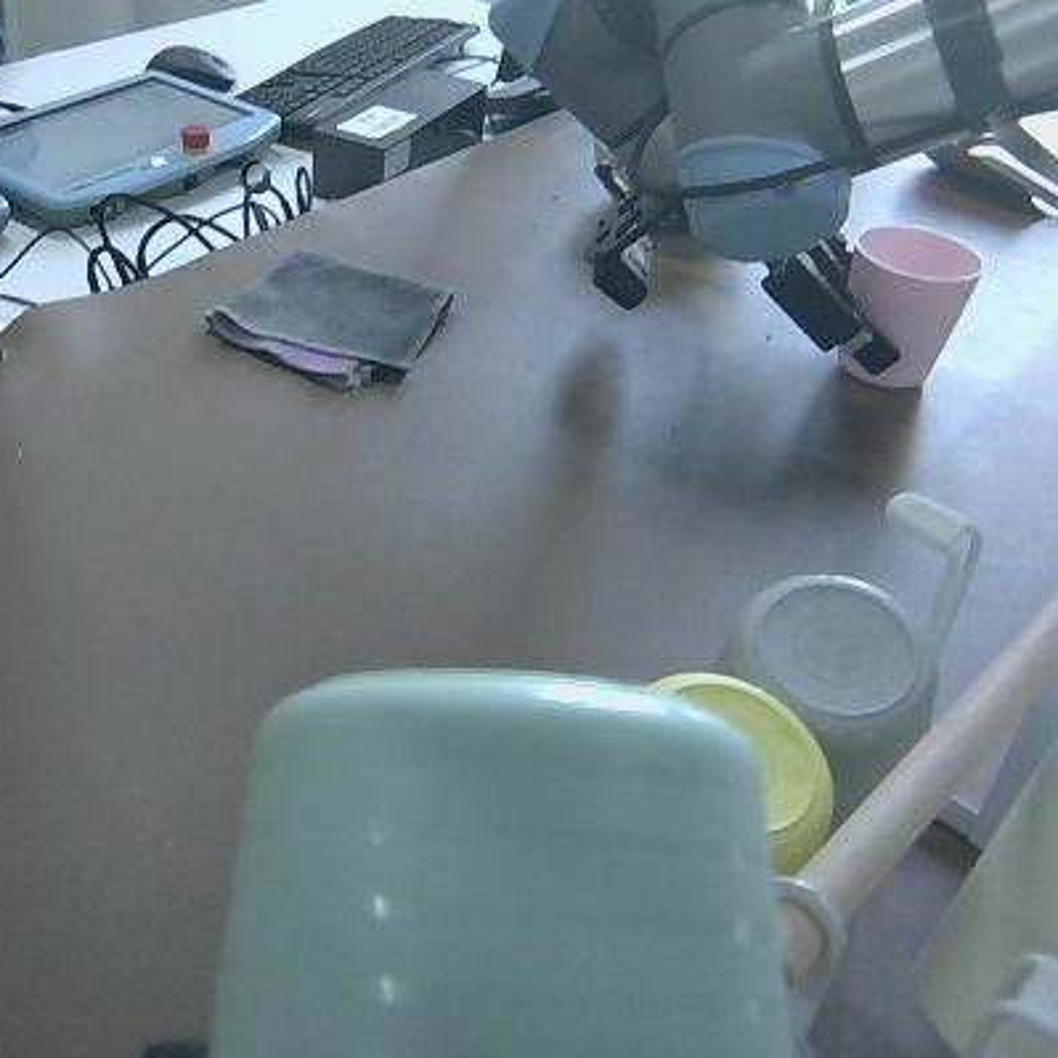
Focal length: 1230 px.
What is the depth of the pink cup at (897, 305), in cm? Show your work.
True size ~ 6.3 cm
Opposite edges: (852, 290), (953, 324)
Apparent size = sqrt((953 - 852)**2 + (324 - 290)**2) = 107 px
Distance from the camera = focal length * true size / apparent size = 1230 * 6.3 / 107 = 72.4 cm
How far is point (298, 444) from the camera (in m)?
0.703
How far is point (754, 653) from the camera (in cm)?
35.4
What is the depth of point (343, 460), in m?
0.693
